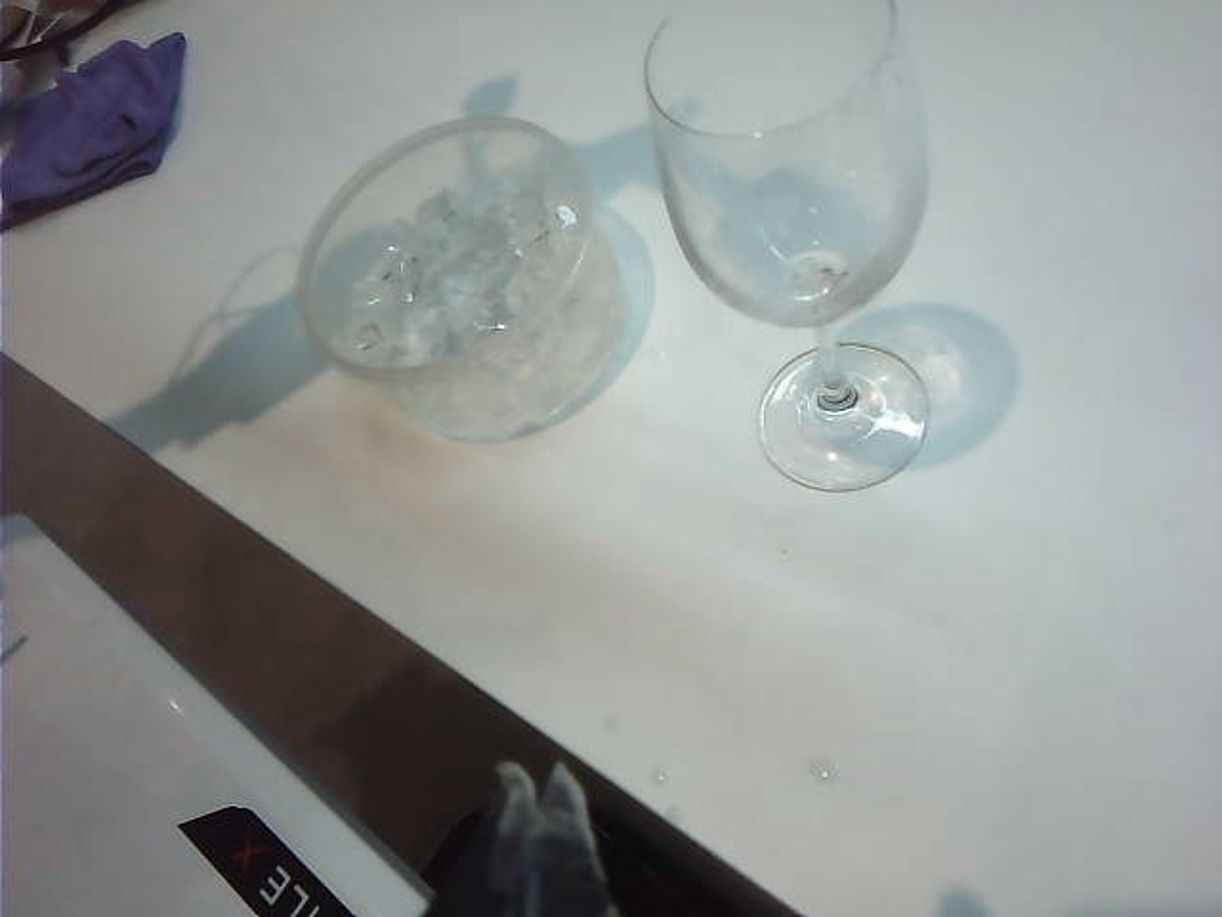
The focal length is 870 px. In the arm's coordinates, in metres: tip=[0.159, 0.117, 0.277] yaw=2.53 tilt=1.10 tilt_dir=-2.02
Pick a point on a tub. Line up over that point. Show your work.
Tub: at (468, 277)
Where the gripper would land: (814, 914)
Error right in the picture ≈ -0.147 m
Error up in the picture ≈ 0.289 m
Picture right, in the arm's axes = (cos(yaw), sin(yaw)) = (cos(2.53), sin(2.53)) = (-0.819, 0.574)
Picture up, in the arm's axes = (-sin(yaw), cos(yaw)) = (-0.574, -0.819)
Move = error right * picture right + error up * picture up = -0.147 * (-0.819, 0.574) + 0.289 * (-0.574, -0.819) = (-0.045, -0.321) m
New position = tip + move = (0.159, 0.117) + (-0.045, -0.321) = (0.114, -0.204) m
Length of the move = sqrt((-0.045)^2 + (-0.321)^2) = 0.324 m
Already lined up (within 0.02 m)? 0.324 >= 0.02, so no
